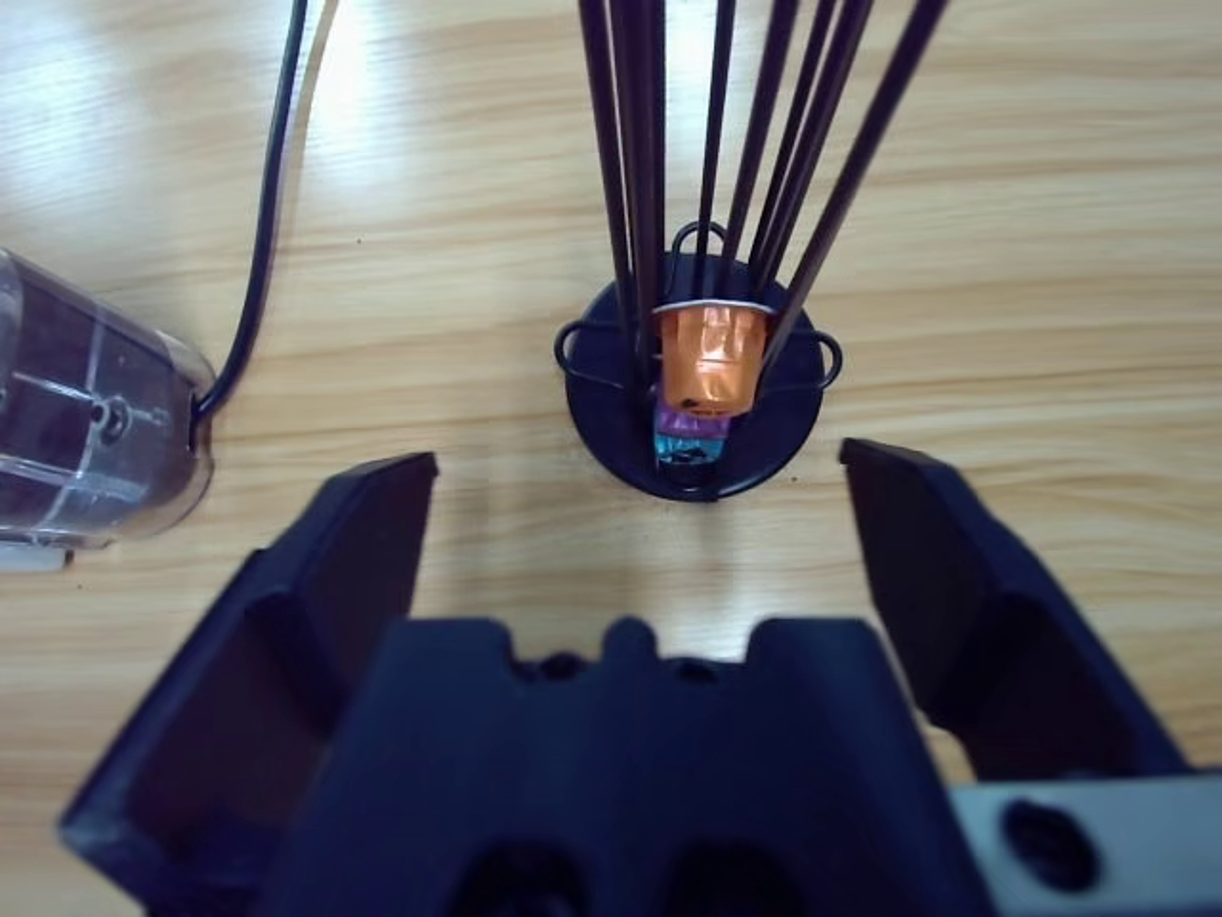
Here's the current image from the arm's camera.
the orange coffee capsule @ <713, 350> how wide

27 millimeters

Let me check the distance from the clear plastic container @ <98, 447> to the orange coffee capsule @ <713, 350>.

219 millimeters

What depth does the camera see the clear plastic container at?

199 millimeters

